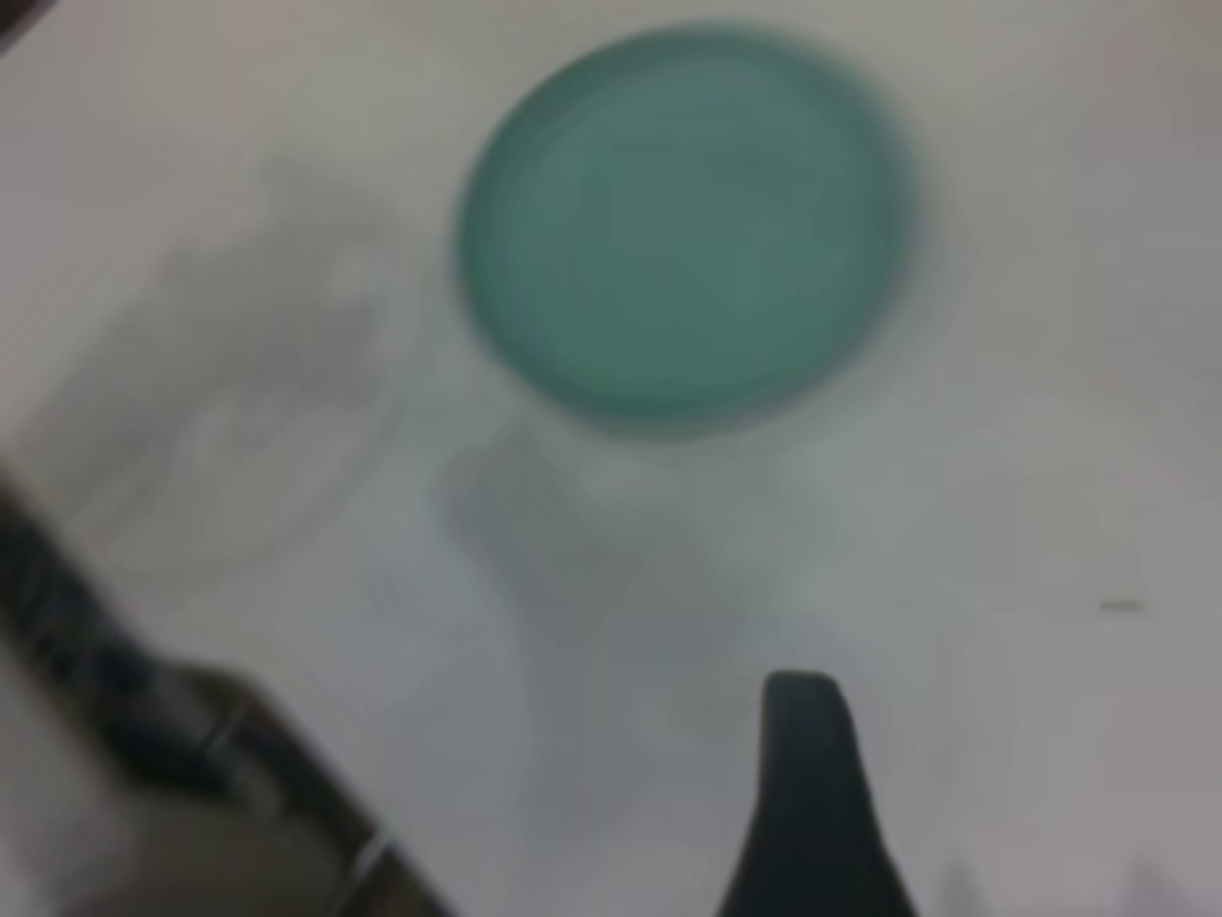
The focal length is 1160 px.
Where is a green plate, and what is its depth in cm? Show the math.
Pixel: (684, 228)
Opposite edges: (459, 240), (909, 208)
Size in the image = √((909 − 459)² + (240 − 208)²) = 451 px
True size ≈ 19.5 cm
Distance from the camera = focal length × true size / size in the image = 1160 × 19.5 / 451 = 50.2 cm
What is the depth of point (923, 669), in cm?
40.4
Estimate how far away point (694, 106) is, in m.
0.522
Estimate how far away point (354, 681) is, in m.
0.471
